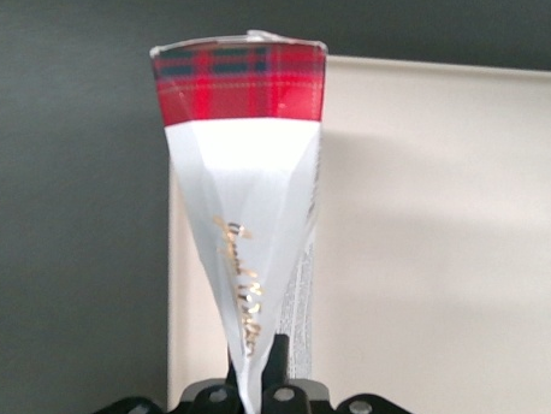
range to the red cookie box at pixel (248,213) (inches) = 4.7
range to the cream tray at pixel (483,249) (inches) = 12.9
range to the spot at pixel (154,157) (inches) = 12.1
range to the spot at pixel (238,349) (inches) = 4.7
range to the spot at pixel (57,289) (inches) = 12.3
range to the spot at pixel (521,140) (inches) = 12.6
